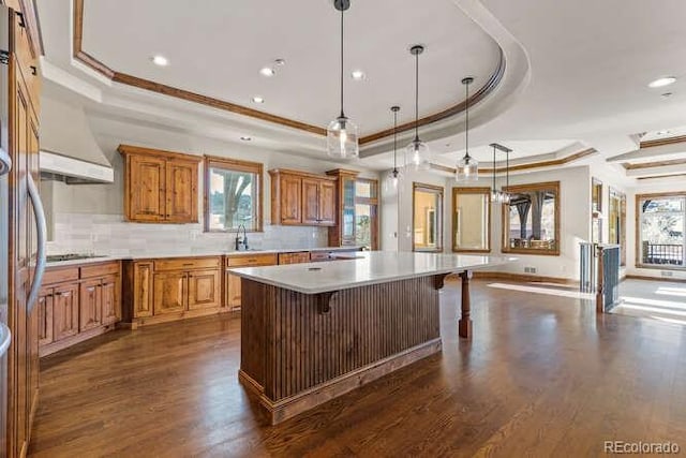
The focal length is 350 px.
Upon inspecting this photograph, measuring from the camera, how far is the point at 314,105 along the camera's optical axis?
15.5ft

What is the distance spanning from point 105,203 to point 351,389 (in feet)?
12.9

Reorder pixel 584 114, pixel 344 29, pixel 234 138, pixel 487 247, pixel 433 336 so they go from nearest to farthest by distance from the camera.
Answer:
1. pixel 344 29
2. pixel 433 336
3. pixel 584 114
4. pixel 234 138
5. pixel 487 247

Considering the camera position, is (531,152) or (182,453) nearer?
(182,453)

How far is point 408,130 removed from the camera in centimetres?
566

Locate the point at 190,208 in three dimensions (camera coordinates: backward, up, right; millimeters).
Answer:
(-4965, 290, -2173)

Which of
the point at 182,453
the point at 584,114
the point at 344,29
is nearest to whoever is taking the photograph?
the point at 182,453

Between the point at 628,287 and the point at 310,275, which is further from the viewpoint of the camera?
the point at 628,287

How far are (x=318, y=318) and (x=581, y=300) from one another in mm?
5496

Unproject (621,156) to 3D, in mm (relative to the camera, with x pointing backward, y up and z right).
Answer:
(-6707, 1401, 5345)

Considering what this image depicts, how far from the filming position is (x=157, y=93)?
4.08 metres

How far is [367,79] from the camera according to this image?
12.8 ft

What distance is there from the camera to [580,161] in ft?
23.5

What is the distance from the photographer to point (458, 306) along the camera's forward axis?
18.0ft

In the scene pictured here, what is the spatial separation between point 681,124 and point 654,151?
91.2 inches

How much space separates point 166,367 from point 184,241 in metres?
2.48

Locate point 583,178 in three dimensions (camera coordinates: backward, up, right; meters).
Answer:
(-7.58, 1.09, 5.22)

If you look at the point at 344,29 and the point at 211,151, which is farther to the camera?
the point at 211,151

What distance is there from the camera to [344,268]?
108 inches

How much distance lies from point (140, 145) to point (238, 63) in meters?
2.19

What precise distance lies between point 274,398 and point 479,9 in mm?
2890

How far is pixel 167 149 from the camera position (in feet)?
16.5

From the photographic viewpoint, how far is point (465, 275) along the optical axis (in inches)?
149
